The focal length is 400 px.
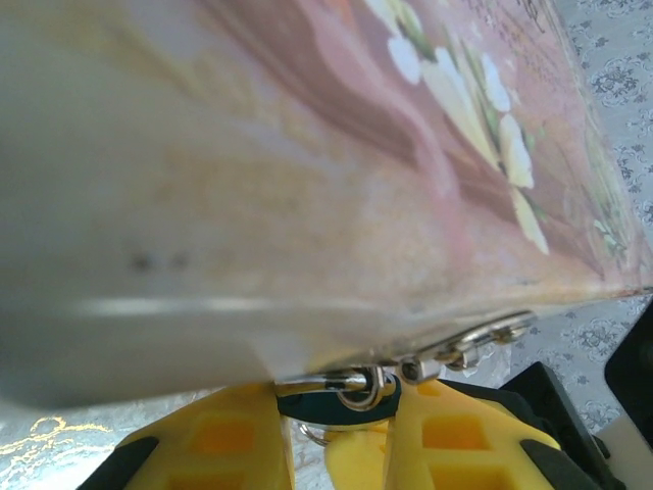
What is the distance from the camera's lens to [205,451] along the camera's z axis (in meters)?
0.059

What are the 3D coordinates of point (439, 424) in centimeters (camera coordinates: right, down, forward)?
(1.8, 3.0, 6.7)

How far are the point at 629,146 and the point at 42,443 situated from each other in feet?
2.141

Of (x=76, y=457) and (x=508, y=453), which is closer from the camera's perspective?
(x=508, y=453)

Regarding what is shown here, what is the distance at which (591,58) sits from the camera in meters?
0.543

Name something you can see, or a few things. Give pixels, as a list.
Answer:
- padlock [318,407]
- pink box [307,184]

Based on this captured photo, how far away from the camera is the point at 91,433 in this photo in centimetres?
14.5

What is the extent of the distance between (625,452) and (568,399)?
2.3cm

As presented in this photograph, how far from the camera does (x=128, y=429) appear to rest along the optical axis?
0.156 metres

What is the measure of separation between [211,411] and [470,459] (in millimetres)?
43

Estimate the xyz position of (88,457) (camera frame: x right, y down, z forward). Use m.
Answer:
(-0.089, 0.078, 0.145)

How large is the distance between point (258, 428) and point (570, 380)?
0.630 m

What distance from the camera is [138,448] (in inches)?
2.34

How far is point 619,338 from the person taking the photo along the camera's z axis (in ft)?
1.731

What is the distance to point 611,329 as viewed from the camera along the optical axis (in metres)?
0.533

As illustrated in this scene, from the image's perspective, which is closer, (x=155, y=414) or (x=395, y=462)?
(x=395, y=462)

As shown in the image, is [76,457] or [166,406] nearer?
[76,457]

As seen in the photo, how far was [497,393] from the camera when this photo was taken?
0.459 feet
